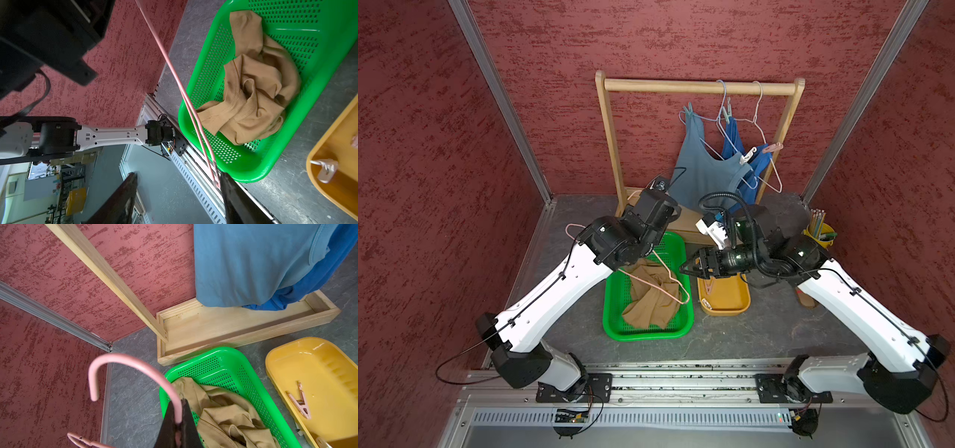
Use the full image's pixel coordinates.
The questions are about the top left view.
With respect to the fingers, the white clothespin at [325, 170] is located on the right.
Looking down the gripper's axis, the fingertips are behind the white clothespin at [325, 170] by 8.9 cm.
